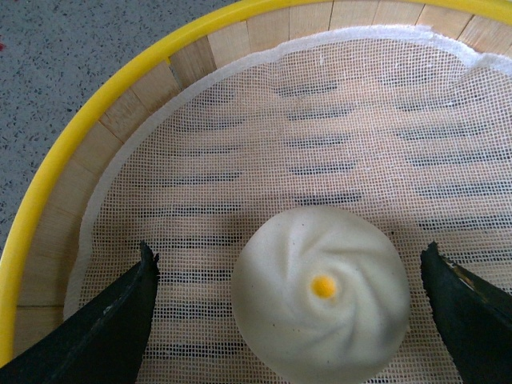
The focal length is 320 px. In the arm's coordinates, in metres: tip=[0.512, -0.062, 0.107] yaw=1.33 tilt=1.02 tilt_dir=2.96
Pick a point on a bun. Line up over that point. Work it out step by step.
Bun: at (316, 300)
Going straight down, the gripper lands at: (283, 263)
Offset right in the image ~ 0.008 m
Offset up in the image ~ -0.013 m
Image right, in the arm's axes = (cos(yaw), sin(yaw)) = (cos(1.33), sin(1.33)) = (0.238, 0.971)
Image up, in the arm's axes = (-sin(yaw), cos(yaw)) = (-0.971, 0.238)
Move = offset right * image right + offset up * image up = 0.008 * (0.238, 0.971) + (-0.013) * (-0.971, 0.238) = (0.015, 0.005) m
New position = tip + move = (0.512, -0.062) + (0.015, 0.005) = (0.527, -0.057) m
Distance to move = sqrt(0.015**2 + 0.005**2) = 0.016 m
Lined up before the move (within 0.02 m)? 0.016 < 0.02, so yes
